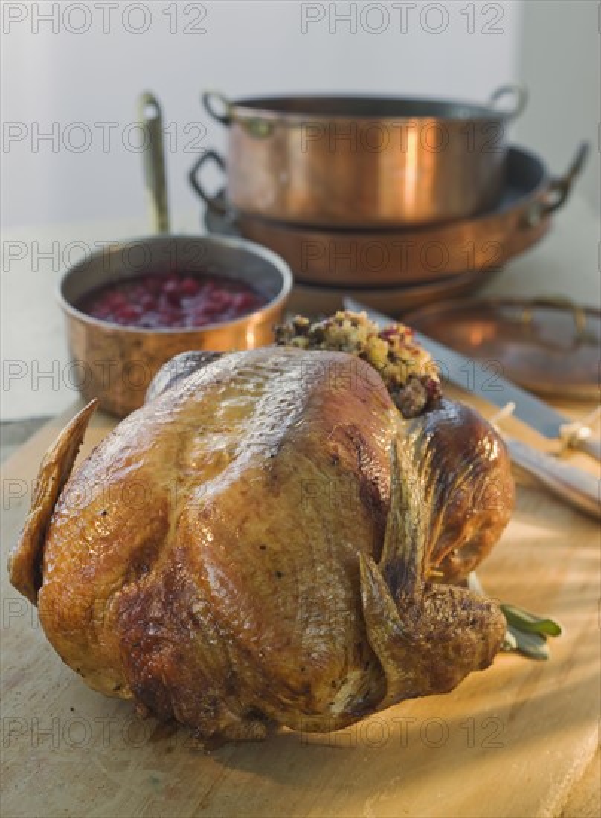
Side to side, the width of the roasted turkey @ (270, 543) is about 0.27 metres.
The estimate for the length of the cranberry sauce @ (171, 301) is 0.14 metres.
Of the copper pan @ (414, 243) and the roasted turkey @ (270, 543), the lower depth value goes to the roasted turkey.
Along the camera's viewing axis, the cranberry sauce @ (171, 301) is 1.21 metres out.
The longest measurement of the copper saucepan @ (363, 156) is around 0.24 metres.
